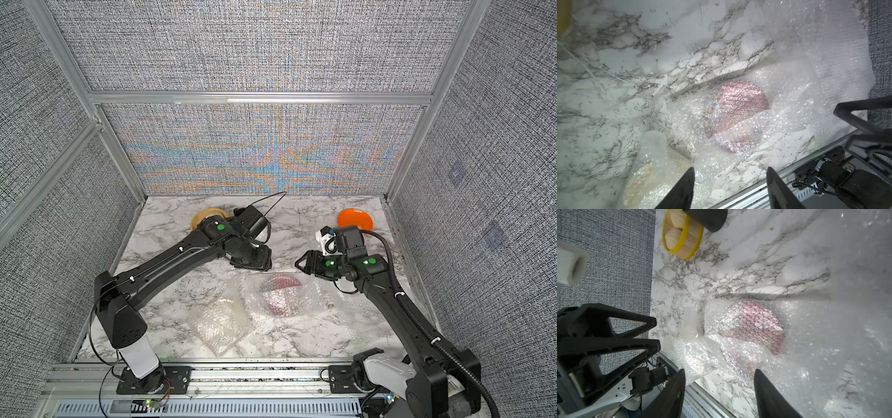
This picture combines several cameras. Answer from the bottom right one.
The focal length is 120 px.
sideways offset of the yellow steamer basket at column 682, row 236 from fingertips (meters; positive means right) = -0.12
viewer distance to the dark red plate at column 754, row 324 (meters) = 0.25
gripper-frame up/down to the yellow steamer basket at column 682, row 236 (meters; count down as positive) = -0.12
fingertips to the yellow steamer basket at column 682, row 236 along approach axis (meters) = 0.35
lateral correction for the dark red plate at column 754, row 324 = right
